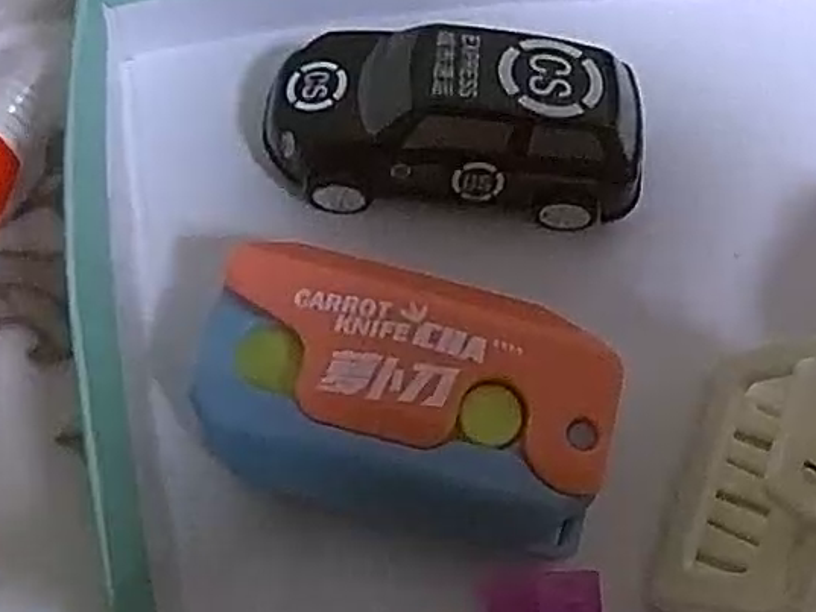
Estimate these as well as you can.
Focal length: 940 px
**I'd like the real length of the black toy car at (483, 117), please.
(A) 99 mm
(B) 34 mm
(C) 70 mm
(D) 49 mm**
(C) 70 mm

